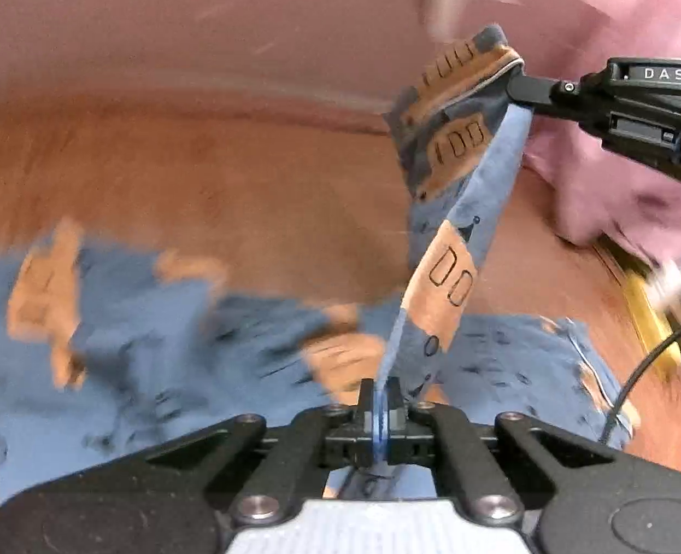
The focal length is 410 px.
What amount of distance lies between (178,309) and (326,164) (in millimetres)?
252

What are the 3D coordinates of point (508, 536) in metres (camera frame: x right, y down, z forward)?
(0.024, 0.039, 0.047)

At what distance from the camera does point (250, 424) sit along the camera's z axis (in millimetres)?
90

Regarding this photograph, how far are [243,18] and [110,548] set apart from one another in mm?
497

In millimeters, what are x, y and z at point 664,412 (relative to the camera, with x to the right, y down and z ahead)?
(382, 161, 347)

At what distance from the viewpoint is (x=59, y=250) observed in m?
0.187

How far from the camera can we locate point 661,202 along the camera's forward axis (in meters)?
0.552

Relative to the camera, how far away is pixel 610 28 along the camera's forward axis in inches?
19.20

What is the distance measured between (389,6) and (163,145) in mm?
345

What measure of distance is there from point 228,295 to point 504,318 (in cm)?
23.4

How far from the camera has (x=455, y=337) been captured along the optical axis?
300mm

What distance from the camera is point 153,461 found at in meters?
0.070

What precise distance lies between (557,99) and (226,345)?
244mm

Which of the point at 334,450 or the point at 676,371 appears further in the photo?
the point at 676,371

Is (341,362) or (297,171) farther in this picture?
(297,171)

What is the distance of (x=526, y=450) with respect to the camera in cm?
7.0

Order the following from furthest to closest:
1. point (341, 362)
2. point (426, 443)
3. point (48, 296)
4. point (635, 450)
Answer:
1. point (635, 450)
2. point (341, 362)
3. point (48, 296)
4. point (426, 443)

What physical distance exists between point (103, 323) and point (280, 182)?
21.4cm

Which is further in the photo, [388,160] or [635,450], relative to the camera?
[388,160]

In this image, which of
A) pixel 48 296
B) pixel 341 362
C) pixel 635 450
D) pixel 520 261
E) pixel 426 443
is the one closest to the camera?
pixel 426 443

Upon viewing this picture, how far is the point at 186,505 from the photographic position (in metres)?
0.057

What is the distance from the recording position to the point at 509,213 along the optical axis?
1.620 ft

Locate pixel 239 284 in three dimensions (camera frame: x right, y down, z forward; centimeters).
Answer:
(-6.6, 0.5, 25.8)
